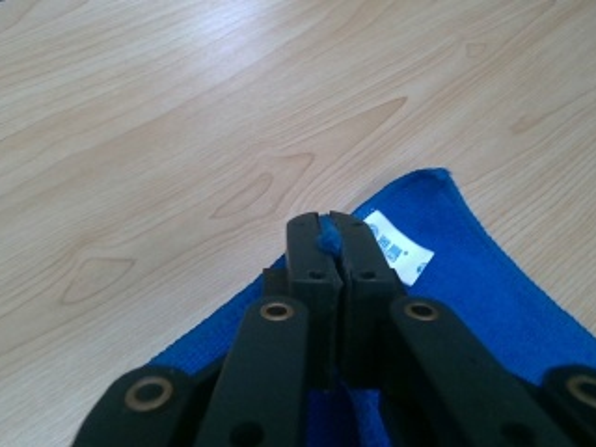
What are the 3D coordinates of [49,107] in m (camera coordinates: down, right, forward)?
(-0.058, -0.124, 0.196)

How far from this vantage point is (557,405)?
0.058 meters

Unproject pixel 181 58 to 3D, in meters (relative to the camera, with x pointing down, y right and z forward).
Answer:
(-0.093, -0.066, 0.224)

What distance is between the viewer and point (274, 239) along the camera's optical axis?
0.179 m

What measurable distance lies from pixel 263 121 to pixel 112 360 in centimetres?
13.2

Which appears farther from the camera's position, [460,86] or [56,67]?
[460,86]

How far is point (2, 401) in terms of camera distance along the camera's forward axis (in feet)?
0.441

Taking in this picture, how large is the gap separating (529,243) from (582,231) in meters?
0.032

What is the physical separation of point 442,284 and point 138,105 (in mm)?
171

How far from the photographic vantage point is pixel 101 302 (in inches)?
6.12

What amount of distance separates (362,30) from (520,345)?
0.201 m

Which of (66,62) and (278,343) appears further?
(66,62)

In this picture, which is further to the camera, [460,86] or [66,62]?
[460,86]

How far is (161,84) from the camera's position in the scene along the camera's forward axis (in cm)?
21.3

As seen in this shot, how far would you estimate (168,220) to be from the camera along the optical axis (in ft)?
0.578

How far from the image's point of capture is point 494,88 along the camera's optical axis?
250 mm

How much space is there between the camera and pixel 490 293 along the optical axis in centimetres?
18.1
